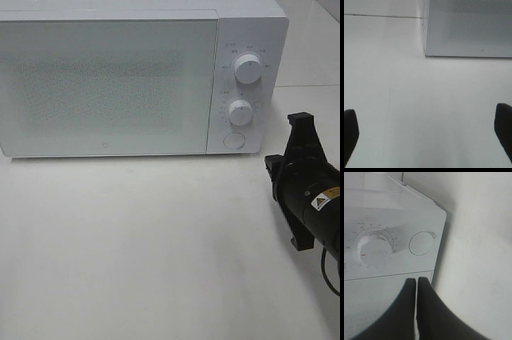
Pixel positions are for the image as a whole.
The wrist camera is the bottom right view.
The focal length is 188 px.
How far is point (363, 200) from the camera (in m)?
0.223
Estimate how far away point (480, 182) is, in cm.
21.0
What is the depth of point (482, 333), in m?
0.210
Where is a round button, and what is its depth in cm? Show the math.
Pixel: (421, 243)
Edge pixels: (410, 251), (432, 235)
Size in the image = √((432 − 410)² + (251 − 235)²) = 27 px
Physical size ≈ 3.5 cm
Depth = focal length × physical size / size in the image = 188 × 3.5 / 27 = 24.4 cm
